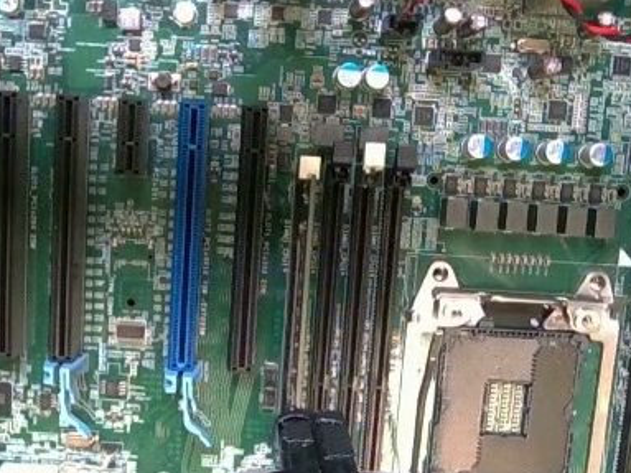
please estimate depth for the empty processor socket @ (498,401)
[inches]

About 9.3 in.

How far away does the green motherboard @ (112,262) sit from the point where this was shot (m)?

The depth is 0.219 m.

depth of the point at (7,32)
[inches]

The depth is 8.2 in.

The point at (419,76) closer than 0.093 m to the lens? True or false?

false

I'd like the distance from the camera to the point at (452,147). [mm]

Approximately 227 mm.

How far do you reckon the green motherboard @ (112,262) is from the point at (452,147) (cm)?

Straight line: 12.3 cm.

